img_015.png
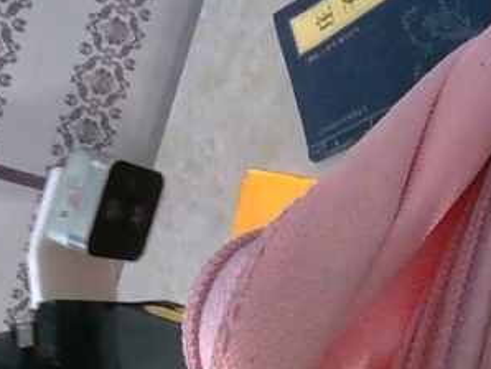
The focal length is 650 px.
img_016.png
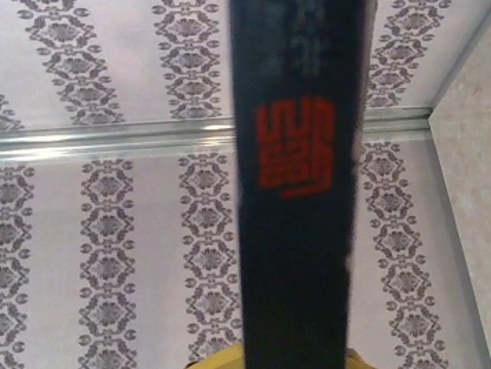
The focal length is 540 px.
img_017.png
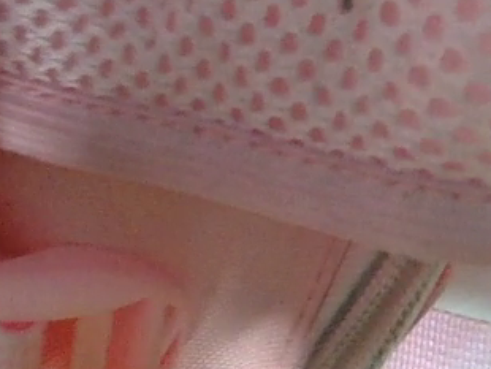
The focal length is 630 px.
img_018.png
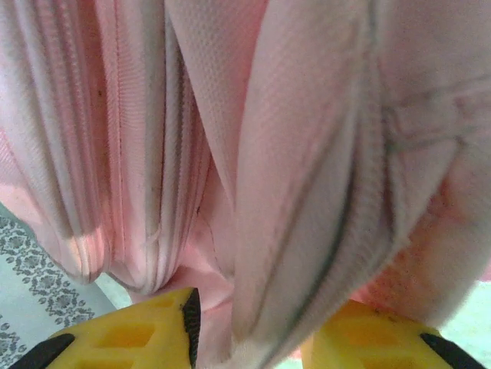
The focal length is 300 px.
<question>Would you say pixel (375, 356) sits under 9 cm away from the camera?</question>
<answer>yes</answer>
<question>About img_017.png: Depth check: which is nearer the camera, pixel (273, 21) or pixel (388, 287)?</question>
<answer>pixel (273, 21)</answer>
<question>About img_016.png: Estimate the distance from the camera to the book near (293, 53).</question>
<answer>4.2 cm</answer>
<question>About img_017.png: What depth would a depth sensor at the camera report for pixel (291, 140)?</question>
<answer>9.1 cm</answer>
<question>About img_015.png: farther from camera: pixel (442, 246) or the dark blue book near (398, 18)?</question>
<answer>the dark blue book near (398, 18)</answer>
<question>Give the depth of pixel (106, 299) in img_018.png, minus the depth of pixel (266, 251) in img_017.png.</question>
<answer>64.6 cm</answer>
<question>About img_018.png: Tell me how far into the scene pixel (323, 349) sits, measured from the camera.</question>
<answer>7.4 cm</answer>
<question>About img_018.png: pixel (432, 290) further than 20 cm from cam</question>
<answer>no</answer>
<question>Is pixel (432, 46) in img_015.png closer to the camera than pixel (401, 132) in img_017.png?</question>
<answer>no</answer>
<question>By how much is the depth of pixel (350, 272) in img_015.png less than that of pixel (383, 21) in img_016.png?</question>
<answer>53.9 cm</answer>
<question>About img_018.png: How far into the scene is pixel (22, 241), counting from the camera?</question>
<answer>71.8 cm</answer>
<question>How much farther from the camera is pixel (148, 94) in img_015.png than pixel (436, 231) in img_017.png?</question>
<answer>71.3 cm</answer>
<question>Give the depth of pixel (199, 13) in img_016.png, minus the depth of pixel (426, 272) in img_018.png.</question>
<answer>51.7 cm</answer>
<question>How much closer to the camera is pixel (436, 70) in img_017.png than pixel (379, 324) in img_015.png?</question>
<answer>2.4 cm</answer>
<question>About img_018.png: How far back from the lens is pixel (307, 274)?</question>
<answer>7.8 cm</answer>
